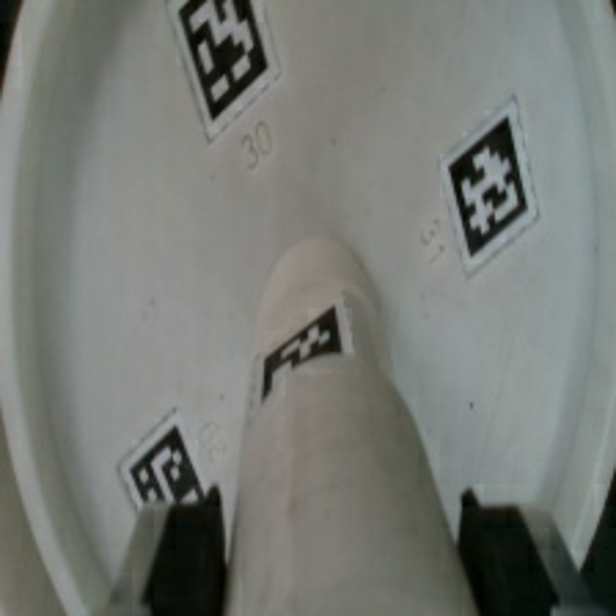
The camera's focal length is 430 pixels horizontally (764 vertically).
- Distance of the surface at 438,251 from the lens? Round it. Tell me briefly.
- Roughly 14 cm from the viewpoint.
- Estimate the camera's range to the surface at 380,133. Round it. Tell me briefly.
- 14 cm or so.
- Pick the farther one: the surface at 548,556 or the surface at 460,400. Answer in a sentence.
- The surface at 460,400 sits farther back.
